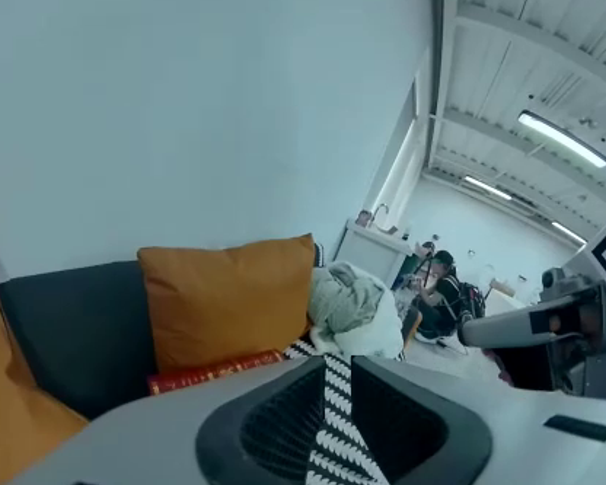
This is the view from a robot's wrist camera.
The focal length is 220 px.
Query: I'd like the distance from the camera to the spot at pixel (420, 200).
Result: 455 cm
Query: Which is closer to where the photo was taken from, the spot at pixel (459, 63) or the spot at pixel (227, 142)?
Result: the spot at pixel (227, 142)
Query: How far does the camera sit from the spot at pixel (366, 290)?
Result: 89 cm
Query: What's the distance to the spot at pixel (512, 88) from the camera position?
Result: 143 cm
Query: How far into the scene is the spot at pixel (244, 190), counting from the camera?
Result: 62 cm
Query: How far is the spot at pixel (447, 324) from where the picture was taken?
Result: 165 cm
